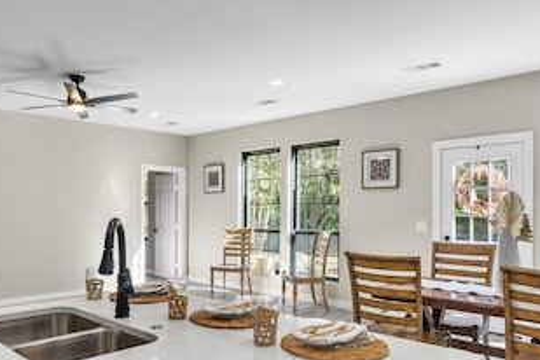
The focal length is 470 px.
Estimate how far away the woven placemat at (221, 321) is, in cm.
164.6
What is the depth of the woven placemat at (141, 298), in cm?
200.0
